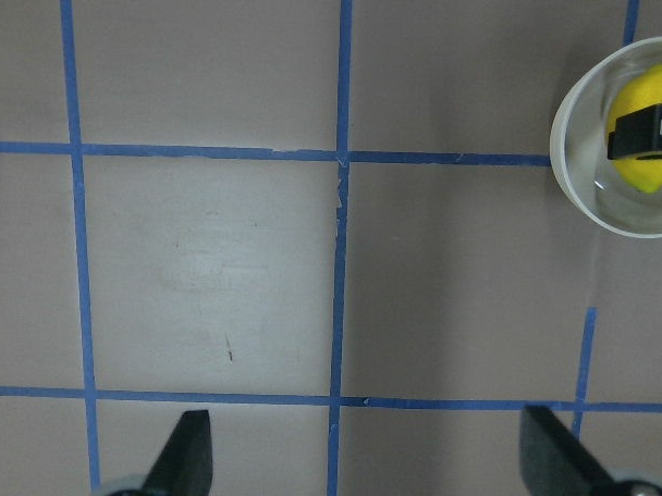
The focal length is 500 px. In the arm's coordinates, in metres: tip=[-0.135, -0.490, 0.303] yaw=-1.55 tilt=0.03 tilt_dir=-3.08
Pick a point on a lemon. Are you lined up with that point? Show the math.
Lemon: at (648, 90)
Where the gripper would land: (338, 250)
Offset right in the picture ≈ 0.241 m
Offset up in the picture ≈ 0.130 m
Picture right, in the arm's axes = (cos(yaw), sin(yaw)) = (cos(-1.55), sin(-1.55)) = (0.021, -1.000)
Picture up, in the arm's axes = (-sin(yaw), cos(yaw)) = (1.000, 0.021)
Move = offset right × picture right + offset up × picture up = 0.241 × (0.021, -1.000) + 0.130 × (1.000, 0.021) = (0.135, -0.238) m
Goal = tip + move = (-0.135, -0.490) + (0.135, -0.238) = (0.000, -0.728) m
Distance to move = √(0.135² + (-0.238)²) = 0.274 m
Lined up (within 0.02 m)? 0.274 ≥ 0.02, so no
